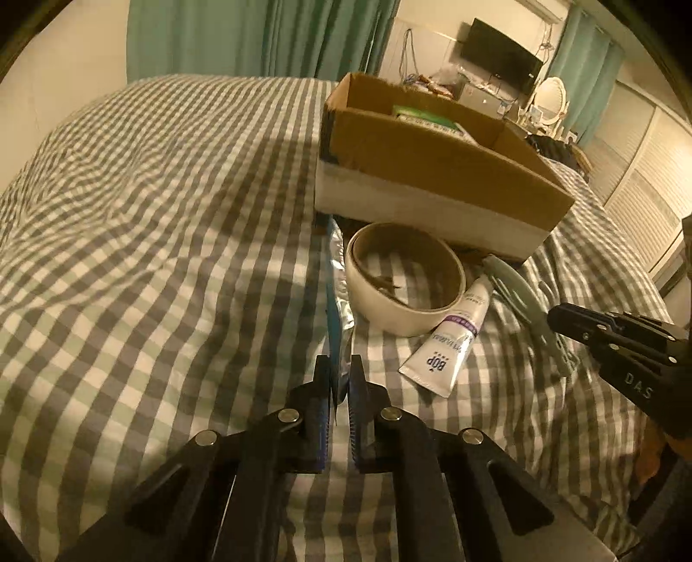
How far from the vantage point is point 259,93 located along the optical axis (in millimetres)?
381

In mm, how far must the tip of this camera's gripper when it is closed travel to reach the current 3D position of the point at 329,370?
28

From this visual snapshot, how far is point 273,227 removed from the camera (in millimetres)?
211

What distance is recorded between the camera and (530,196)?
155 mm

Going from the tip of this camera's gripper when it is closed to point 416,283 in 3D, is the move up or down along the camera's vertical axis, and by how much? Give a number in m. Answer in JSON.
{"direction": "up", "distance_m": 0.044}

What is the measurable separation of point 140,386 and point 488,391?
195mm

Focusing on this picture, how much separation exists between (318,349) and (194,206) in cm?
16.2

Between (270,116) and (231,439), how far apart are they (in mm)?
418

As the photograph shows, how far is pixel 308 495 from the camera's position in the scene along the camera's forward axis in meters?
0.105

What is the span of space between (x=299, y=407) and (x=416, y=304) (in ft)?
0.414

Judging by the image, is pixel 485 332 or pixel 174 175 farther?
pixel 174 175

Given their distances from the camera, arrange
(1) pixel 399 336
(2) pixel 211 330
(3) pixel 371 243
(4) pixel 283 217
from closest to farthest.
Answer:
1. (2) pixel 211 330
2. (1) pixel 399 336
3. (3) pixel 371 243
4. (4) pixel 283 217

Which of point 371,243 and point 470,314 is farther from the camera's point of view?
point 371,243

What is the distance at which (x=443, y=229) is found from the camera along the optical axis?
19.5 cm

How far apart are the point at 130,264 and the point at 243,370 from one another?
0.356 ft

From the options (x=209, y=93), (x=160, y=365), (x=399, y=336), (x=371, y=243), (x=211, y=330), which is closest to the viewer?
(x=160, y=365)

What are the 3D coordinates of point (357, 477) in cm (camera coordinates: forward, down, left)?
(11.4, 9.5, -1.1)

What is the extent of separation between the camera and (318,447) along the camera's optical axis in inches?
2.66

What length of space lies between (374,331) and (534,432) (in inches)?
6.01

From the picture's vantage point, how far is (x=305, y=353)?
14.7 centimetres

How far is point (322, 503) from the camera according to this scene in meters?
0.104

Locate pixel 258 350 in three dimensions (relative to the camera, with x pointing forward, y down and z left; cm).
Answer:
(14.1, 3.1, 4.3)

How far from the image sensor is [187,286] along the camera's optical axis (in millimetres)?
143

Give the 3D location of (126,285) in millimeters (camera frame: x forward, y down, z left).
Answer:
(108, -5, 110)

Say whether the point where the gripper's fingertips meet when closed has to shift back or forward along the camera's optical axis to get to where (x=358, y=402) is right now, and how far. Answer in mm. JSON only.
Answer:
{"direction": "back", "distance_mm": 45}

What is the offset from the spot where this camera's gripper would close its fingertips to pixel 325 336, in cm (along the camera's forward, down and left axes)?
(2.6, -1.0, 0.6)

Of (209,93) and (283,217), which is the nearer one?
(283,217)
